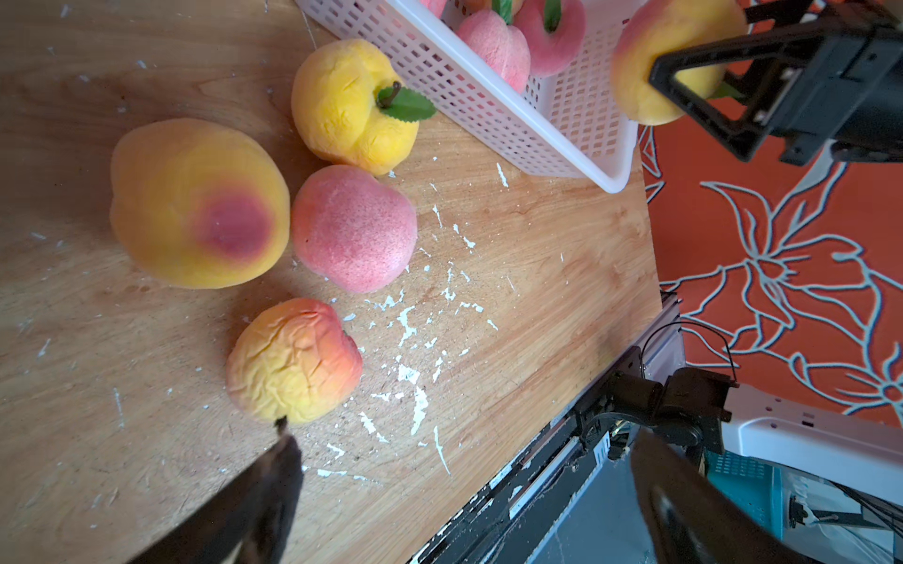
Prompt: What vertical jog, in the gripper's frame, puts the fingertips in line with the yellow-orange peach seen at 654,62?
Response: Shift 110 mm up.

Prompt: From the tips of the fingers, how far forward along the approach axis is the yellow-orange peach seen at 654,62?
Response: About 188 mm, forward only.

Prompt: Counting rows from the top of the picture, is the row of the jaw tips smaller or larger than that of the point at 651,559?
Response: The row number is smaller for the jaw tips.

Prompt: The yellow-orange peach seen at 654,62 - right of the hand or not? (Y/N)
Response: Y

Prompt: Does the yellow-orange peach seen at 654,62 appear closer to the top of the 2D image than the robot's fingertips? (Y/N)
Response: Y.

